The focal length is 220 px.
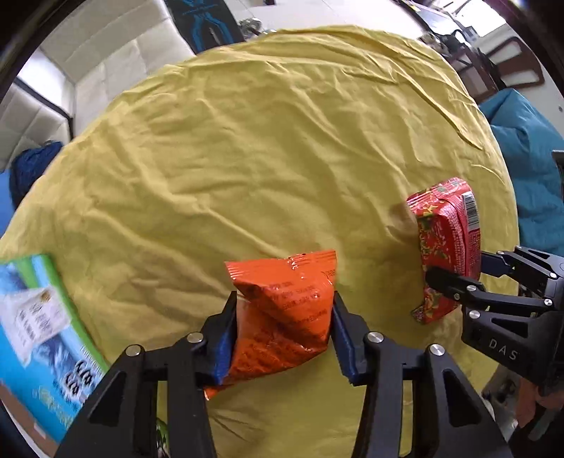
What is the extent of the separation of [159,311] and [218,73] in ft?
0.551

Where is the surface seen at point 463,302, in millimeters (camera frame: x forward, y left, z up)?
(103, -121, -43)

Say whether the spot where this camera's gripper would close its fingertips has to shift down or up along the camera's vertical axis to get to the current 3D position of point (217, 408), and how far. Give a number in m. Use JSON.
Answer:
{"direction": "down", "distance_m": 0.104}

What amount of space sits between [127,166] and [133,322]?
0.341ft

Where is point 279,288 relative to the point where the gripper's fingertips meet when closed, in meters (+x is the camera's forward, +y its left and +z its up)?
(-0.045, 0.001, 0.015)

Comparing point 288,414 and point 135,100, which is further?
point 288,414

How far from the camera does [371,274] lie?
13.8cm

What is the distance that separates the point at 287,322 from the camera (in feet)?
0.284

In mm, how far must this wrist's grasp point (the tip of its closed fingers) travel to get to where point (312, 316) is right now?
43

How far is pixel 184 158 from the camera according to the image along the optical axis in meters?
0.113

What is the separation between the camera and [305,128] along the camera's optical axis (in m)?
0.132

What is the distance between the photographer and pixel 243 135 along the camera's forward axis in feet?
0.402

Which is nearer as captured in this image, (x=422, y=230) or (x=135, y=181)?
(x=135, y=181)

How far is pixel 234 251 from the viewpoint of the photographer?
4.79 inches

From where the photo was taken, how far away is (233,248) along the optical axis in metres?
0.121

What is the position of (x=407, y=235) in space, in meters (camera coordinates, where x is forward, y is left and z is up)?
(0.143, -0.093, 0.002)

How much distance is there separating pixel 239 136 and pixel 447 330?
238 millimetres

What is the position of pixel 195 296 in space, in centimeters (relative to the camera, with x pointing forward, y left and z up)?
(12.1, 5.3, -3.5)

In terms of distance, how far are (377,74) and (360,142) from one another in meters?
0.077

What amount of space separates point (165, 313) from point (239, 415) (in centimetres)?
10.7

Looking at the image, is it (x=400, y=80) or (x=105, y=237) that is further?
(x=400, y=80)

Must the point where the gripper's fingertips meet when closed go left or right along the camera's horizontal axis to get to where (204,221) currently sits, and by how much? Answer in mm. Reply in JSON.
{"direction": "left", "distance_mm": 44}

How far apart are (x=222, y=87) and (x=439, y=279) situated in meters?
0.205

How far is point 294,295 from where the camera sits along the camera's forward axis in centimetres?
8.7

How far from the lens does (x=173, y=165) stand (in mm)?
112
